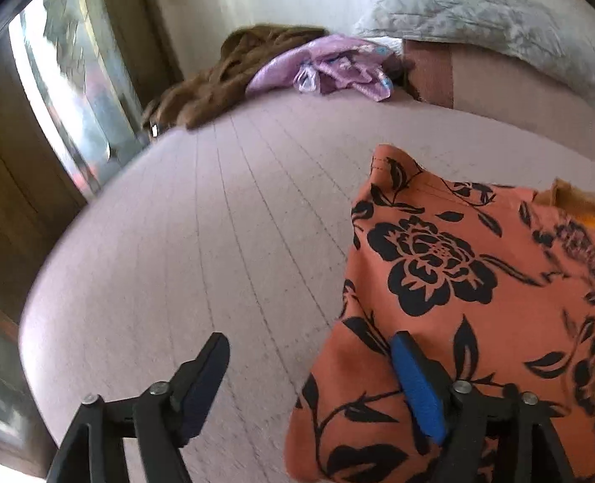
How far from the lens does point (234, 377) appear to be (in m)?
0.13

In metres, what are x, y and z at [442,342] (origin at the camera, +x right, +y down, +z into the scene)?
(0.069, 0.046, 0.101)

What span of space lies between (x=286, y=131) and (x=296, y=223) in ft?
0.70

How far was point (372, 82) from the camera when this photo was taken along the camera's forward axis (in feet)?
1.33

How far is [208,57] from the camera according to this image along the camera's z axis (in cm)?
82.7

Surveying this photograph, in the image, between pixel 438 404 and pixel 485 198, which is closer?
pixel 438 404

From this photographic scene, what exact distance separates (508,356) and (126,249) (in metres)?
0.34

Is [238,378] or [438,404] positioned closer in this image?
[438,404]

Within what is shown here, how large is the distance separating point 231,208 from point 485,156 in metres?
0.32

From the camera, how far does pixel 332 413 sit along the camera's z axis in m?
0.08

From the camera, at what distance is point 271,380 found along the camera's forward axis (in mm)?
130

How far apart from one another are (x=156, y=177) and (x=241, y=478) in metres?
0.41

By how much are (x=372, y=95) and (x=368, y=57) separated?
3.30 inches

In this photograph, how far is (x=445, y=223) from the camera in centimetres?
15.9

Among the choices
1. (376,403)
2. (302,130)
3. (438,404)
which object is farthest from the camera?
(302,130)

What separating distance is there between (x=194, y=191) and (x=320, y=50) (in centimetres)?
35.0

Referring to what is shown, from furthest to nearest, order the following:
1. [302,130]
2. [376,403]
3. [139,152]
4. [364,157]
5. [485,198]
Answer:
[139,152] → [302,130] → [364,157] → [485,198] → [376,403]

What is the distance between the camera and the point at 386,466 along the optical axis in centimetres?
6.4

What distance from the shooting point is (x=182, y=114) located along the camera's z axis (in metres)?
0.48

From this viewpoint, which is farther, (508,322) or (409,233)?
(409,233)

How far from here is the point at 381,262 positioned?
0.14 m

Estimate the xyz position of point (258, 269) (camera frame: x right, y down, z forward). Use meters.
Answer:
(-0.029, 0.021, 0.189)

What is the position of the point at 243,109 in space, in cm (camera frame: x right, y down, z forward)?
(-11.7, -28.4, 49.1)
